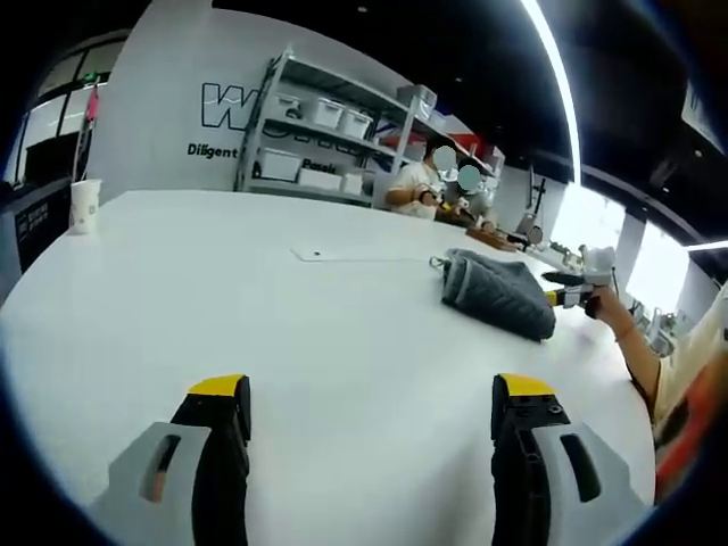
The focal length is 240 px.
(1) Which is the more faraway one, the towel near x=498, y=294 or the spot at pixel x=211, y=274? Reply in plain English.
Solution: Looking at the towel near x=498, y=294 and the spot at pixel x=211, y=274, the one further back is the towel near x=498, y=294.
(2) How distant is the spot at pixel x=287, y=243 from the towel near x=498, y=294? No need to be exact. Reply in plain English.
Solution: Straight-line distance, the towel near x=498, y=294 to the spot at pixel x=287, y=243: 33 cm.
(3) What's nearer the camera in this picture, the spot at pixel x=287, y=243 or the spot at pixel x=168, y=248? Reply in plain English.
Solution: Of the spot at pixel x=287, y=243 and the spot at pixel x=168, y=248, the camera is closer to the spot at pixel x=168, y=248.
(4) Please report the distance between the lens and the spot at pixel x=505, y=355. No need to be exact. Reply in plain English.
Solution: The distance between the lens and the spot at pixel x=505, y=355 is 23 cm.
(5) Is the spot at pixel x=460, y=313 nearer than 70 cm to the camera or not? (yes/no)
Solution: yes
